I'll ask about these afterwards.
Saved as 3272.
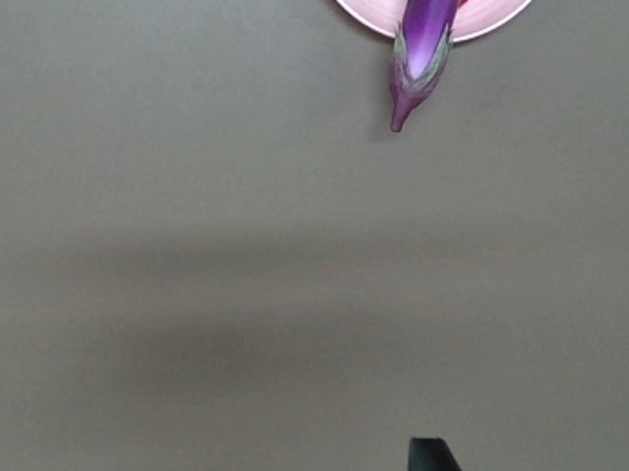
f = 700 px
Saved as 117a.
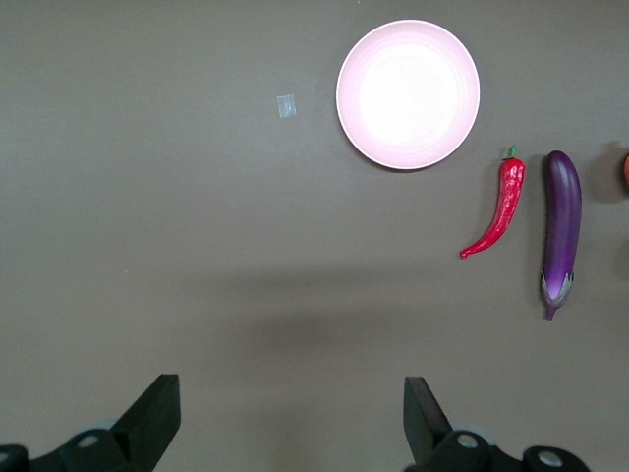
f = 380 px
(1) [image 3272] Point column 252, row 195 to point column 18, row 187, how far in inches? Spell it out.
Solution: Seven inches.
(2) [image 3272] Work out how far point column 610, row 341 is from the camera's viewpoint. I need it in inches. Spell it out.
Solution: Twenty-four inches.
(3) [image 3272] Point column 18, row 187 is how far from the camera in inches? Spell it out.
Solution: Twenty-two inches.
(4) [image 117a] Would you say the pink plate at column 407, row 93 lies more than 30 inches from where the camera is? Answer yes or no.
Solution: No.
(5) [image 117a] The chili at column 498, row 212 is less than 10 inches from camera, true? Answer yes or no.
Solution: No.
